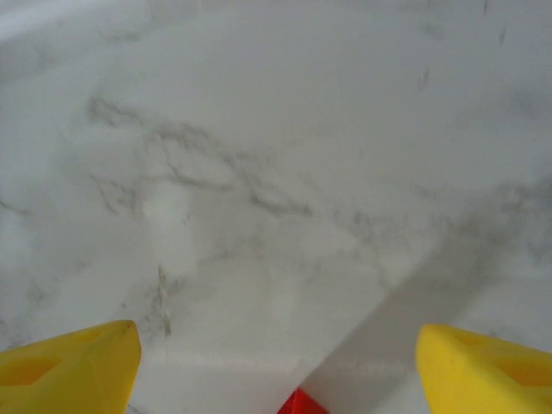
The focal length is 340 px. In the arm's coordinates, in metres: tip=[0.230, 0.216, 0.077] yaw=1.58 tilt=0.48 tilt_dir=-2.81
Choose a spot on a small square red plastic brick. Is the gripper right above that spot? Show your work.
Small square red plastic brick: pixel (305, 401)
Going straight down, the gripper lands at: (301, 291)
Offset right in the image ≈ 0.003 m
Offset up in the image ≈ -0.050 m
Image right, in the arm's axes = (cos(yaw), sin(yaw)) = (cos(1.58), sin(1.58)) = (-0.009, 1.000)
Image up, in the arm's axes = (-sin(yaw), cos(yaw)) = (-1.000, -0.009)
Move = offset right × image right + offset up × image up = 0.003 × (-0.009, 1.000) + (-0.050) × (-1.000, -0.009) = (0.050, 0.003) m
New position = tip + move = (0.230, 0.216) + (0.050, 0.003) = (0.280, 0.219) m
Length of the move = √(0.050² + 0.003²) = 0.050 m
Lined up (within 0.02 m)? 0.050 ≥ 0.02, so no
